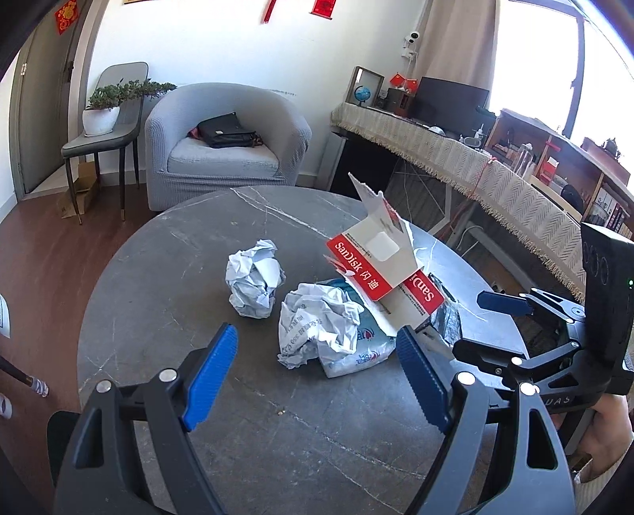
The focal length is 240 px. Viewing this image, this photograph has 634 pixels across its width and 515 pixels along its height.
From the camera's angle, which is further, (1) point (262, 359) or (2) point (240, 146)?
(2) point (240, 146)

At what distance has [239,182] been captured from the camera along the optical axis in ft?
3.106

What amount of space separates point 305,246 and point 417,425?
0.660 ft

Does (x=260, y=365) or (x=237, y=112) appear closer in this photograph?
(x=260, y=365)

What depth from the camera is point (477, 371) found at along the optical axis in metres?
0.178

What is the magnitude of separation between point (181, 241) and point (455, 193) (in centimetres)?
114.4

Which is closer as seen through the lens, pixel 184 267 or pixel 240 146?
pixel 184 267

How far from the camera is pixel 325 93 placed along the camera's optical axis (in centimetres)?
134.3

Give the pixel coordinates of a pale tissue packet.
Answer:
(358,352)

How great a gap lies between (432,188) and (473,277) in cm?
126.4

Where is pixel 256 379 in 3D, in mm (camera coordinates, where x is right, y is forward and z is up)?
(-36, 136, -73)

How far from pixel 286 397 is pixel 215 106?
1431 mm

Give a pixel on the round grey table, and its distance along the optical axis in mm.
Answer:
(166, 253), 193 mm

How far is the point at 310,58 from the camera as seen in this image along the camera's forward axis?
1.136 metres

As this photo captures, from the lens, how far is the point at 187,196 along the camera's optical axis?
90.0 cm

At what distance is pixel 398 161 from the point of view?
5.188 feet

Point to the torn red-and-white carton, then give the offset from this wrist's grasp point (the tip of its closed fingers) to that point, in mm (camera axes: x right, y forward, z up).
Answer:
[376,261], offset (50, 60, 35)

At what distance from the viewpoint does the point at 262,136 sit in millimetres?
1099

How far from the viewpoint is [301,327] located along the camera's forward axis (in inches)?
5.06

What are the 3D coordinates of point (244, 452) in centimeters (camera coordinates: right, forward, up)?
(-3.8, 9.8, -10.2)
